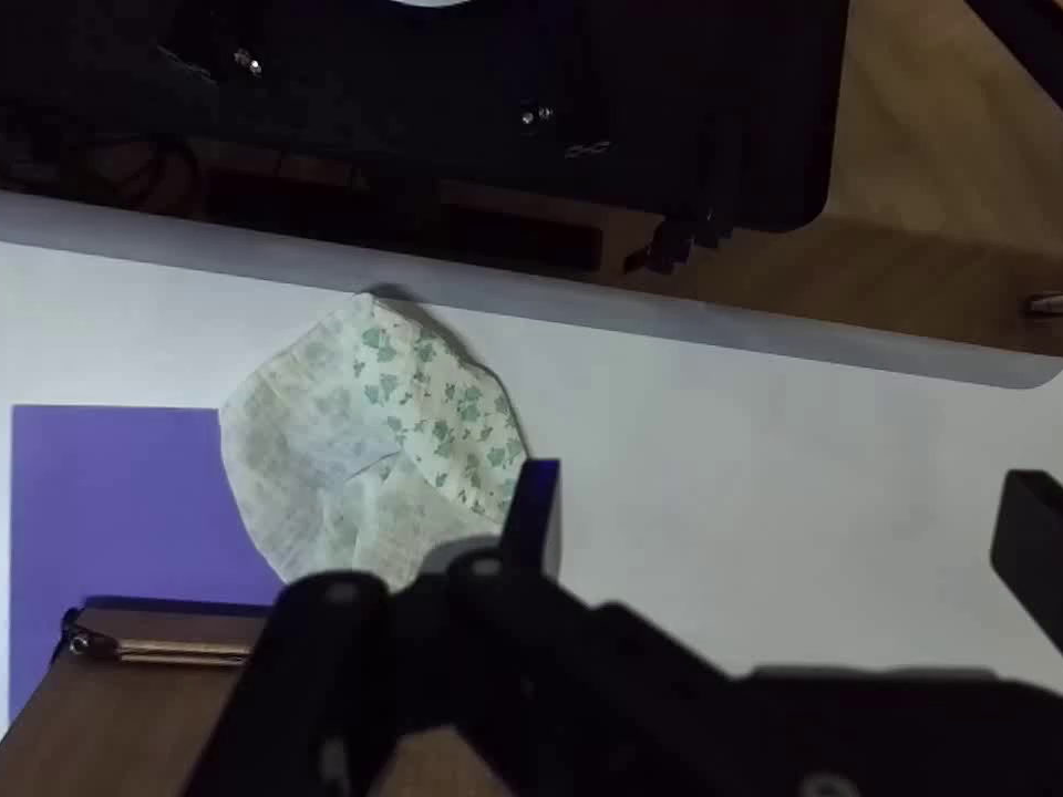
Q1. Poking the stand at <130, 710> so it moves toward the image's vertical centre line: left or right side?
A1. left

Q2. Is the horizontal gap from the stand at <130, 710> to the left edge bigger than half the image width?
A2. no

